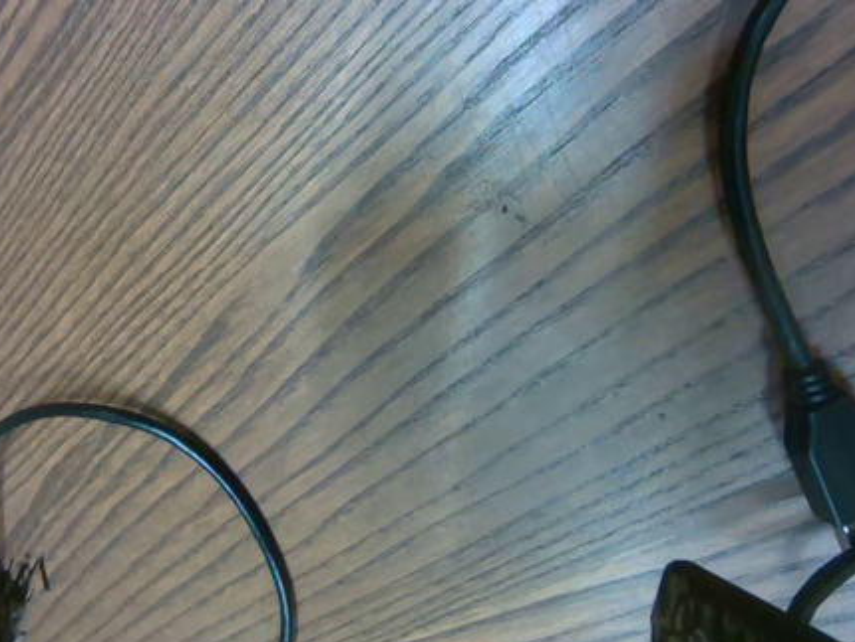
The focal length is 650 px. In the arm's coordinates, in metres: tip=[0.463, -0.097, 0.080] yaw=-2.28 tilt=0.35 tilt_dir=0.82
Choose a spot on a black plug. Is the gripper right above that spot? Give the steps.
Black plug: at (834, 440)
Spot straight below the gripper: (459, 366)
Offset right in the image ≈ 0.080 m
Offset up in the image ≈ 0.002 m
Image right, in the arm's axes = (cos(yaw), sin(yaw)) = (cos(-2.28), sin(-2.28)) = (-0.651, -0.759)
Image up, in the arm's axes = (-sin(yaw), cos(yaw)) = (0.759, -0.651)
Move = offset right · image right + offset up · image up = 0.080 · (-0.651, -0.759) + 0.002 · (0.759, -0.651) = (-0.051, -0.062) m
Goal = tip + move = (0.463, -0.097) + (-0.051, -0.062) = (0.412, -0.159) m
Distance to move = √((-0.051)² + (-0.062)²) = 0.080 m
Lined up (within 0.02 m)? 0.080 ≥ 0.02, so no
